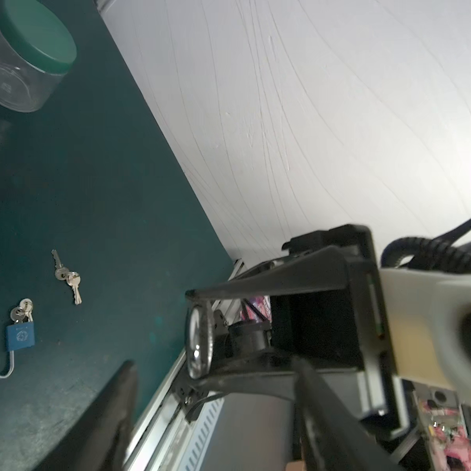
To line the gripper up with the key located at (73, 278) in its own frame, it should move 18.4 cm to the left and 13.0 cm down.
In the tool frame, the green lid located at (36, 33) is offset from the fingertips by 20.2 cm to the left, 13.7 cm up and 31.0 cm forward.
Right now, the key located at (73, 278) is 32.0 cm from the gripper tips.
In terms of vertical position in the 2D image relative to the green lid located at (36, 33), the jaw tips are further down.
